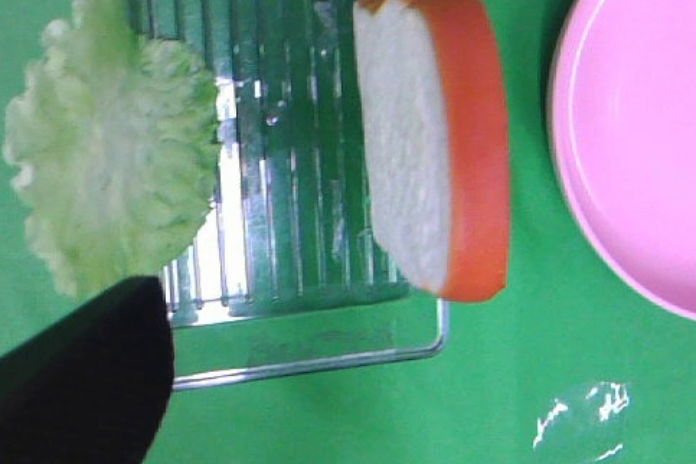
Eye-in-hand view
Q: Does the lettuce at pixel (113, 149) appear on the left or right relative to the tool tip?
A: left
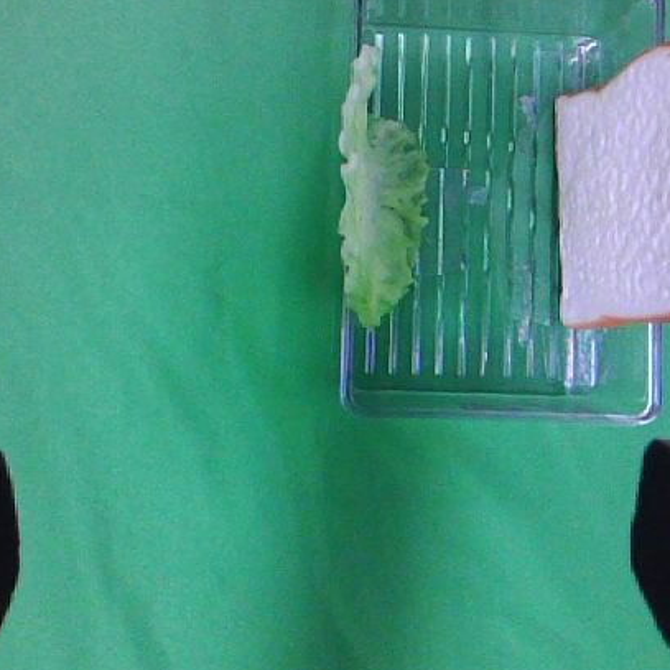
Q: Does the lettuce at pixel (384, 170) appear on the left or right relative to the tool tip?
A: right
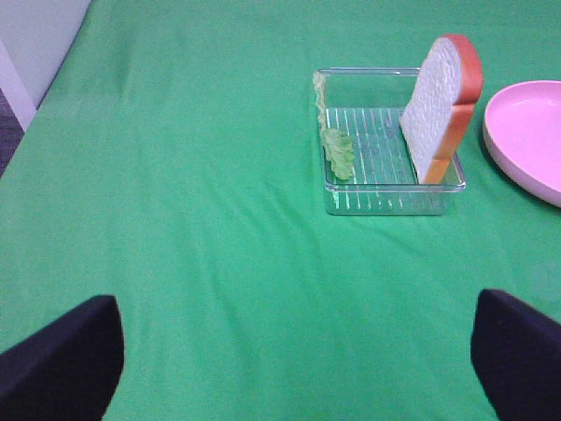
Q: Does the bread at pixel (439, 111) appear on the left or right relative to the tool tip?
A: right
